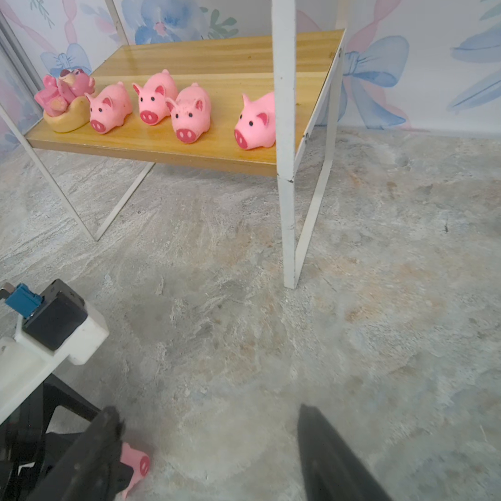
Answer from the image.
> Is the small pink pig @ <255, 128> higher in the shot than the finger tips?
yes
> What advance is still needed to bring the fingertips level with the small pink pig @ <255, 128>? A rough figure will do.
0.16 m
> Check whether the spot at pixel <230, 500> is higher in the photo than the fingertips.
no
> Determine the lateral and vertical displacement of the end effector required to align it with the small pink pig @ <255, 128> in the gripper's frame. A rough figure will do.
right by 0.03 m / up by 0.06 m
